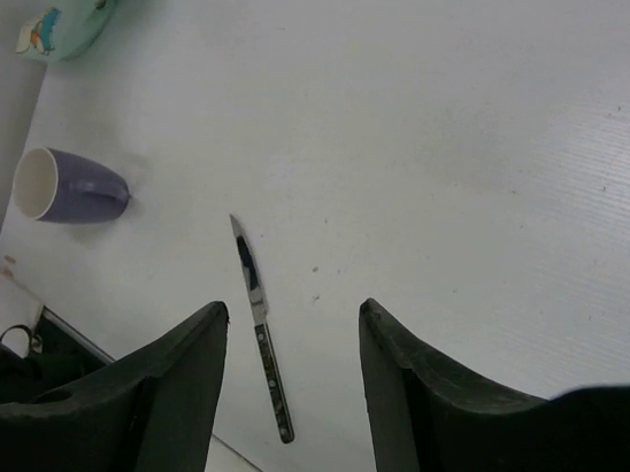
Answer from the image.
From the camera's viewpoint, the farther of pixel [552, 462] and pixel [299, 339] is pixel [299, 339].
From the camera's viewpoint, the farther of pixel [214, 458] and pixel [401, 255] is pixel [214, 458].
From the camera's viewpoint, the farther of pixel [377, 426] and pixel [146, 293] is pixel [146, 293].
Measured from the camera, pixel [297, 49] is 0.458 metres away.
